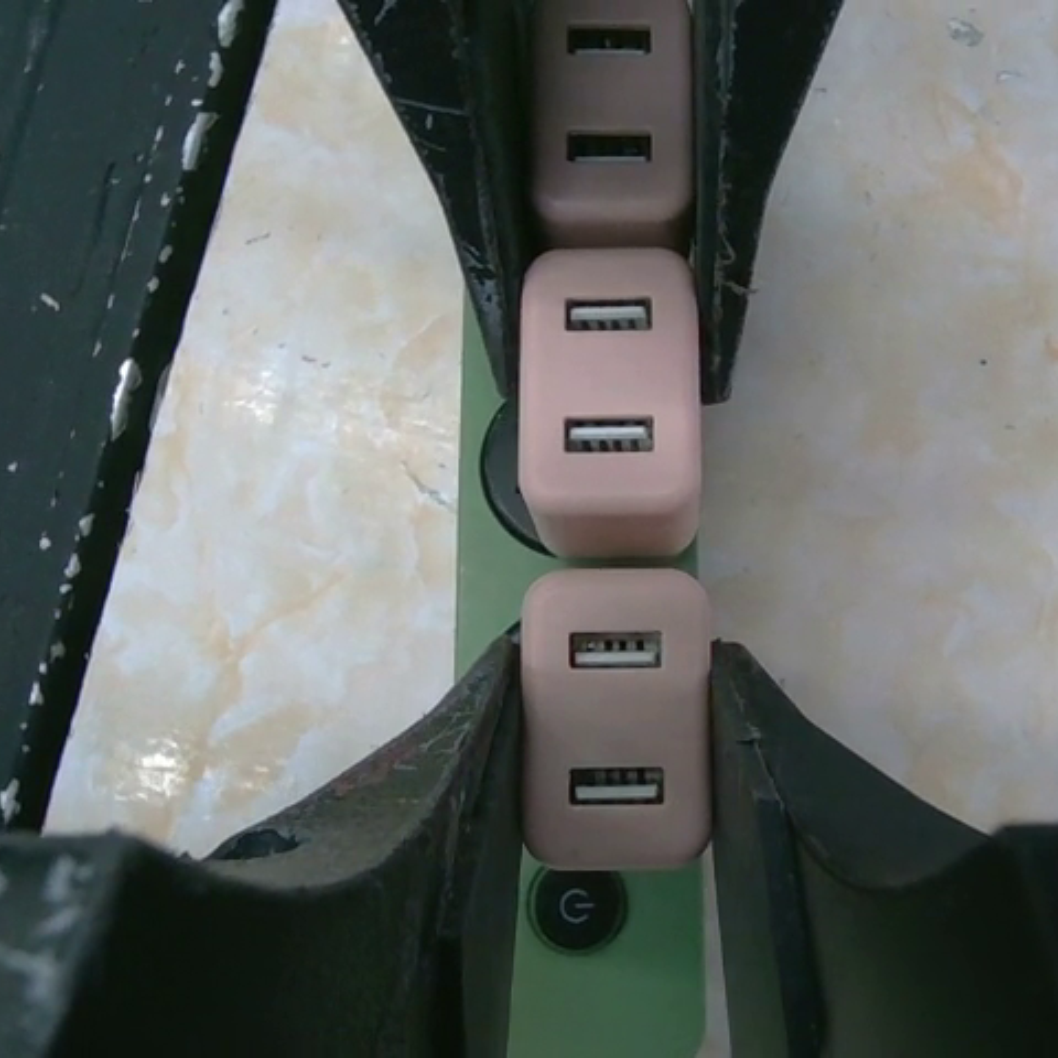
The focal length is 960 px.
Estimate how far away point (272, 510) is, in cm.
22.1
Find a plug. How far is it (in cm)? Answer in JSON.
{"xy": [616, 622], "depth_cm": 12.7}
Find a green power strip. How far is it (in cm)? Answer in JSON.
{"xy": [609, 1001], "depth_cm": 17.0}
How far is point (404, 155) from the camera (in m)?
0.227
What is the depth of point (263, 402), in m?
0.222
